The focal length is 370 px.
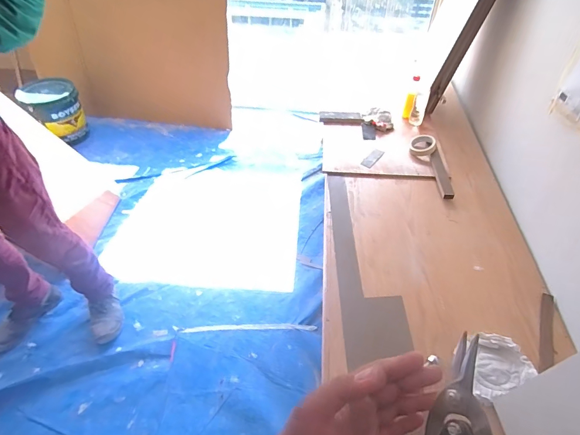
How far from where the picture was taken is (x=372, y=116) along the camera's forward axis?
151.6cm

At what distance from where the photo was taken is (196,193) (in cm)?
212.5

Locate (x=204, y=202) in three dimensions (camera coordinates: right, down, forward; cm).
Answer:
(-46.8, -8.4, 211.0)

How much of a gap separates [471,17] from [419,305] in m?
1.026

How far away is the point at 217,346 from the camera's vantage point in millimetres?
1474

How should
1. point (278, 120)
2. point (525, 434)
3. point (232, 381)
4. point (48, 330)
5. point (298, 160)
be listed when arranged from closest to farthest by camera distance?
1. point (525, 434)
2. point (232, 381)
3. point (48, 330)
4. point (298, 160)
5. point (278, 120)

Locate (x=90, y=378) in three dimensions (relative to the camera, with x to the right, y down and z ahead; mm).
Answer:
(-735, 596, 1443)

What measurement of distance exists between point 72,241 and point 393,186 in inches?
42.61

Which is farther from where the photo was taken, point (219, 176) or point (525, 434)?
point (219, 176)

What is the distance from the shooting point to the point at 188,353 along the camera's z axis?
4.809 ft

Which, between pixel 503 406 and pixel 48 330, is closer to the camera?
pixel 503 406

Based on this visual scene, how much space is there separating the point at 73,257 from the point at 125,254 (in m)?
0.615

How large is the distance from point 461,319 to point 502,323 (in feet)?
0.333

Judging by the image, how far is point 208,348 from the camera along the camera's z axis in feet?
4.817

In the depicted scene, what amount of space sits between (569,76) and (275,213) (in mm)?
1405

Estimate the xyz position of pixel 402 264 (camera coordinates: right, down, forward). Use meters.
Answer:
(0.315, 0.132, 1.024)

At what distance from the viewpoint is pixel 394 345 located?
2.822 ft

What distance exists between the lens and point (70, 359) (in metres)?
1.489

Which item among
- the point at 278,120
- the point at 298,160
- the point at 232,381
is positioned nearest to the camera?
the point at 232,381

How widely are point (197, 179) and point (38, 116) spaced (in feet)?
3.051

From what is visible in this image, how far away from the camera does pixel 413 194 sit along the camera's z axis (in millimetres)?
1211

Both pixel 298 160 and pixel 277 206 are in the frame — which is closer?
pixel 277 206

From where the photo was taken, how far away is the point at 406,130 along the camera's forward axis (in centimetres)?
146.9
